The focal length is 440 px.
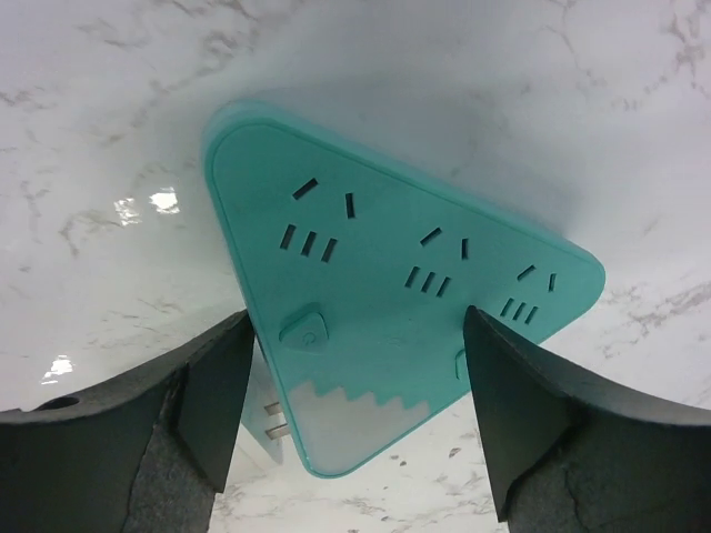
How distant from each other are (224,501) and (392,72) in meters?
0.248

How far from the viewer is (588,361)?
250mm

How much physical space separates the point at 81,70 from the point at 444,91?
10.6cm

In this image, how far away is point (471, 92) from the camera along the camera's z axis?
143mm

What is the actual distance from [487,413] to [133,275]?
0.419 feet

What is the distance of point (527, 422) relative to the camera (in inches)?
3.63

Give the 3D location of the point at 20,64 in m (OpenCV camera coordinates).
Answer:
(-0.090, -0.053, 0.113)

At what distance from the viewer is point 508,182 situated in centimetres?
16.7

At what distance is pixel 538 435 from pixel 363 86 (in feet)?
0.355

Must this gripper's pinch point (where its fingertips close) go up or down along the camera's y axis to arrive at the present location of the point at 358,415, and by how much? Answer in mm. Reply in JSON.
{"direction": "down", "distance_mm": 35}

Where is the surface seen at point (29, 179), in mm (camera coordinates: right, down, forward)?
(-100, -27, 130)

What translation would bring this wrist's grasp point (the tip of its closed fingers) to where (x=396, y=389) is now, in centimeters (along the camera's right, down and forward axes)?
(1.4, 2.5, 0.7)

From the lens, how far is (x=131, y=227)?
0.145 meters

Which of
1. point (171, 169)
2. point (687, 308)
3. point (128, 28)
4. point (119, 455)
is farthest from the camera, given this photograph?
point (687, 308)

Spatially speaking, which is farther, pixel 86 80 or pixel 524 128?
pixel 524 128

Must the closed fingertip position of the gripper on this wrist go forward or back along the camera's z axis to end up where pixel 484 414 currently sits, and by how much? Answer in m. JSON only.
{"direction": "back", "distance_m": 0.026}

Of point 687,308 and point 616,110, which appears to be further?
point 687,308

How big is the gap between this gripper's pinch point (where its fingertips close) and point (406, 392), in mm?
34

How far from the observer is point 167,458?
8.3 cm

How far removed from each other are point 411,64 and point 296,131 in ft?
0.171

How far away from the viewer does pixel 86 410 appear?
0.223 ft

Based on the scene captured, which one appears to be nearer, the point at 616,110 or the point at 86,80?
the point at 86,80

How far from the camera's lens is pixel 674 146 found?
0.174 meters

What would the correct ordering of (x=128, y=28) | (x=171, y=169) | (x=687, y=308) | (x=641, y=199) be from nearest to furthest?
(x=128, y=28) → (x=171, y=169) → (x=641, y=199) → (x=687, y=308)

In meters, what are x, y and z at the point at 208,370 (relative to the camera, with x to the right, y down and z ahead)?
(-0.037, 0.025, 0.105)

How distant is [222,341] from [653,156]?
178 millimetres

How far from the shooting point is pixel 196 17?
11.5 cm
